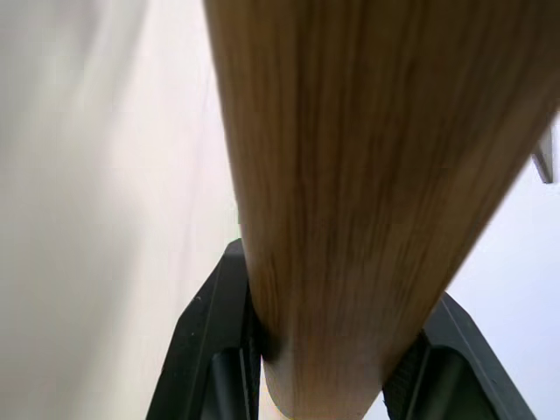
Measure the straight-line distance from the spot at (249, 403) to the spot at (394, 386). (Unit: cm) 2.8 centimeters
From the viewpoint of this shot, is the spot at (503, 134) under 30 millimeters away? no
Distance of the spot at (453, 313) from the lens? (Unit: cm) 6.5 centimeters
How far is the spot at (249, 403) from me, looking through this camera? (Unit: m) 0.062 meters
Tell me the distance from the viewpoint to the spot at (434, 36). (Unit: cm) 3.6 centimeters
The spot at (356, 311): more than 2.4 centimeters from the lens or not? yes
